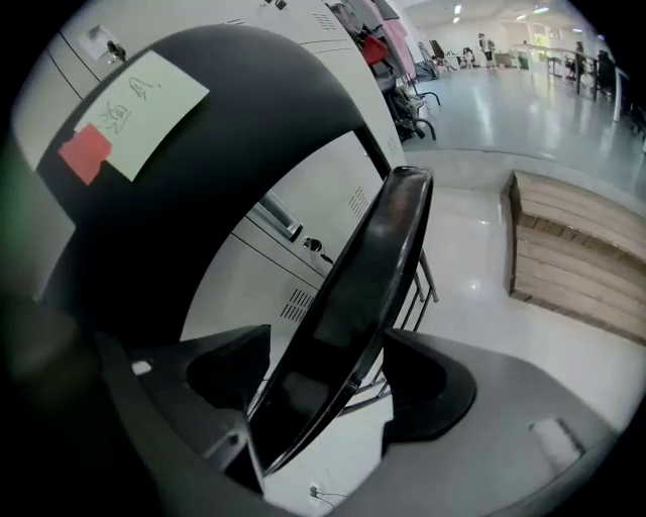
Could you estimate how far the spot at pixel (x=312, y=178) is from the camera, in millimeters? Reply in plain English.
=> From the viewpoint of this photo, the spot at pixel (x=312, y=178) is 259 millimeters away.
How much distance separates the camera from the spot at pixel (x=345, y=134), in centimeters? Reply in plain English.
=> The range from the camera to the spot at pixel (x=345, y=134) is 28.7 centimeters.
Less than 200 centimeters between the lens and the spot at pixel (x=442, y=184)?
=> Yes.
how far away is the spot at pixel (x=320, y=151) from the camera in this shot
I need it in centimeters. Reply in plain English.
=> In camera coordinates, the spot at pixel (x=320, y=151) has a depth of 25.6 centimeters.
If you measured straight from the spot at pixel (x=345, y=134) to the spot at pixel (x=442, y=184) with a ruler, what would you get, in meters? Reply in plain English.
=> The distance of the spot at pixel (x=345, y=134) from the spot at pixel (x=442, y=184) is about 1.068 meters.
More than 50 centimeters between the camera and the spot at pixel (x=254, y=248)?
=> No.
